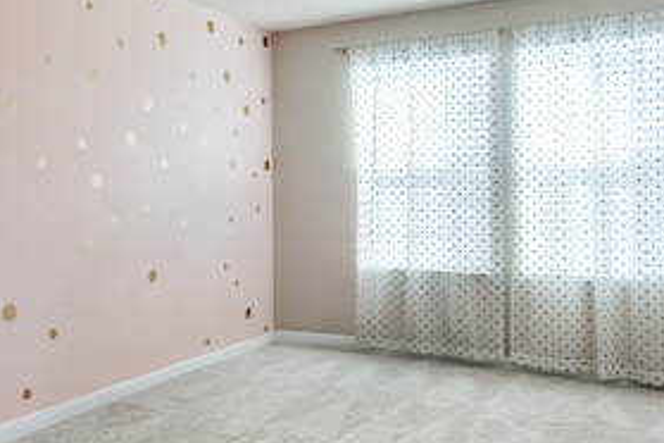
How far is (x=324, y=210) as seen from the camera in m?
5.17

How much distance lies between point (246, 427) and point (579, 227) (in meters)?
2.28

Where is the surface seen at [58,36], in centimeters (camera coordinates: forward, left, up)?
(328, 131, 89)

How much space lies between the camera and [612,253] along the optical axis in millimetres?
4432

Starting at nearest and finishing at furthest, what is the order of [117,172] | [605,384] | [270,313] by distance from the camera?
[117,172]
[605,384]
[270,313]

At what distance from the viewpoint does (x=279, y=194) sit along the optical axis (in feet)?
17.3

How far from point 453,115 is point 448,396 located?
1.71 m

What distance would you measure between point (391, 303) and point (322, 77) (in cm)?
160

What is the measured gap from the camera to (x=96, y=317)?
3.56 m

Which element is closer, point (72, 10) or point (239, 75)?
point (72, 10)

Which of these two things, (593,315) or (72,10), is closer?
(72,10)

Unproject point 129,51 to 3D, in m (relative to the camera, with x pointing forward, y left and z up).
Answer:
(3.78, 1.10, 0.92)

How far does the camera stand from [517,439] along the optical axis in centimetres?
342

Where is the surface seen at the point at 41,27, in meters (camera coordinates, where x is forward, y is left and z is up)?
(3.18, 1.36, 0.91)

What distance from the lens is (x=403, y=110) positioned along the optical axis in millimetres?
4843

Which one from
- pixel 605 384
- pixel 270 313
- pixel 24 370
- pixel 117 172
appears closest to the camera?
pixel 24 370

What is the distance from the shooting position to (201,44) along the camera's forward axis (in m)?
4.42

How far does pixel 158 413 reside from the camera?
3.52 m

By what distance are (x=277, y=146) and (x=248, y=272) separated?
3.10 feet

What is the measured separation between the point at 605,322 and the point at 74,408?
290 cm

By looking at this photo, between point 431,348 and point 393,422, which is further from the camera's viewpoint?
point 431,348

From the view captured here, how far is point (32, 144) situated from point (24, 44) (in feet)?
1.50

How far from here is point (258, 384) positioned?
413 centimetres
